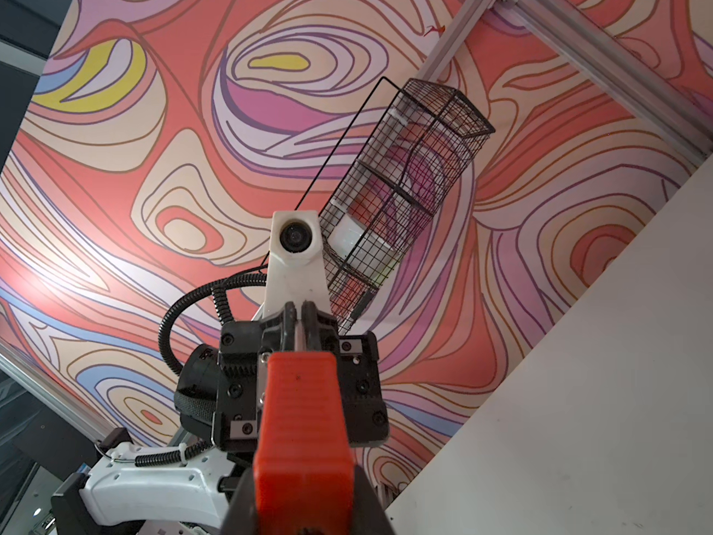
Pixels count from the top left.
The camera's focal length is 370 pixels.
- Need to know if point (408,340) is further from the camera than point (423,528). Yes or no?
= Yes.
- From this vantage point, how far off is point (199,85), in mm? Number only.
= 601
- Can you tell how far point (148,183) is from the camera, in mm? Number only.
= 623
